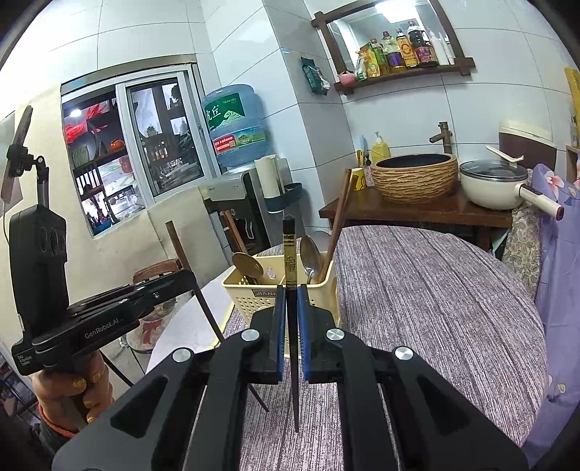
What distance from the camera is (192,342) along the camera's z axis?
1.280 ft

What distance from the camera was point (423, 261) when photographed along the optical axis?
43.1cm

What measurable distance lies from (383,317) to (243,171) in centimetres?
75.9

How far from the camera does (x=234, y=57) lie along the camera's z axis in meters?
0.90

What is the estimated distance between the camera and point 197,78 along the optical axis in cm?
96.4

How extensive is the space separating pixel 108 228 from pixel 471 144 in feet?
5.81

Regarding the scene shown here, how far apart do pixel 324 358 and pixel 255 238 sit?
969 millimetres

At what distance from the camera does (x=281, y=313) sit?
94 millimetres

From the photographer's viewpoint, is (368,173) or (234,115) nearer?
(234,115)

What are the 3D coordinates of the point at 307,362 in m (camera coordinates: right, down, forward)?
(0.006, 0.045, 0.069)

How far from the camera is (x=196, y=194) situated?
106.5 centimetres

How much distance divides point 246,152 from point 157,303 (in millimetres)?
904

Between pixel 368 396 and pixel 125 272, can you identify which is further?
pixel 125 272

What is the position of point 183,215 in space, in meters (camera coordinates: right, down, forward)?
(-0.530, -0.094, 1.022)

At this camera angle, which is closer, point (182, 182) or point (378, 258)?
point (378, 258)

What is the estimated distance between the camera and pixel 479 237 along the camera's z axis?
0.55 meters

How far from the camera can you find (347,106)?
1079 millimetres

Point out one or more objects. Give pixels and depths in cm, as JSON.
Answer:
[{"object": "beige divided utensil basket", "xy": [247, 301], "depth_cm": 27.7}, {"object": "purple striped cloth", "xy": [435, 308], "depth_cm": 30.7}, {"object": "black chopstick", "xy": [290, 254], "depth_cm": 11.0}]
